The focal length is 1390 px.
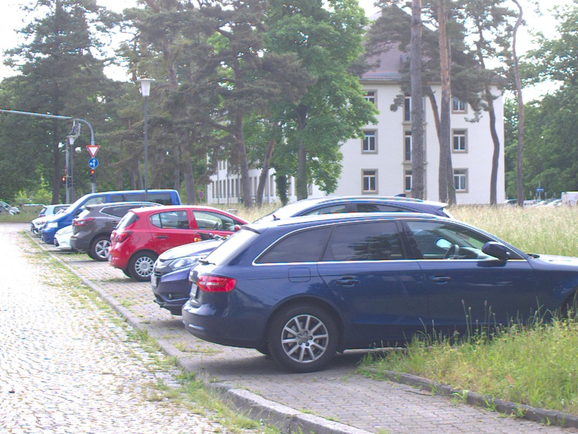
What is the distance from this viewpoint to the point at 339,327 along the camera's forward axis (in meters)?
12.7

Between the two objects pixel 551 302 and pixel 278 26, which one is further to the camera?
pixel 278 26

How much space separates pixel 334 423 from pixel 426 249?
3.65 meters

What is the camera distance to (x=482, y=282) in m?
12.9

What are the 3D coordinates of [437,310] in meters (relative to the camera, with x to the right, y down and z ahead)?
(1.37, 0.86, 12.84)

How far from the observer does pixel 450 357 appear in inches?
456

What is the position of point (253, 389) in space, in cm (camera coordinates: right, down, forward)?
(-30, 146, 1179)

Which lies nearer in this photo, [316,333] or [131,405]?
[131,405]

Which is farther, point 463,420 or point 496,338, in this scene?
point 496,338

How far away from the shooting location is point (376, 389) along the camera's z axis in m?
11.5

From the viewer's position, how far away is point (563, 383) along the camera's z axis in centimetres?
1001

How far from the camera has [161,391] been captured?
1231 centimetres

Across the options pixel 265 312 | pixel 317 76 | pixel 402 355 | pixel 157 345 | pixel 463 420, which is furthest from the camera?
pixel 317 76

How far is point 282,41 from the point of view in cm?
7952

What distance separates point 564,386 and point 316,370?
3.25m

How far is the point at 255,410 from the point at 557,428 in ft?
8.21

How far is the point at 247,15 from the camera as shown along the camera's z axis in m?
69.8

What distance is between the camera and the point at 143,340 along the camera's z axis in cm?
1660

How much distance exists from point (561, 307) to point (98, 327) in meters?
7.03

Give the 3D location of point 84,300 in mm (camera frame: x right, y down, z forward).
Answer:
(-3357, 1363, 22701)

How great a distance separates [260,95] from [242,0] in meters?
4.90

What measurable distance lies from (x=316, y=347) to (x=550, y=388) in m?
3.28

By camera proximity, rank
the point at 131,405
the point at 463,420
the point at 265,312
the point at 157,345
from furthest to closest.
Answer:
the point at 157,345, the point at 265,312, the point at 131,405, the point at 463,420
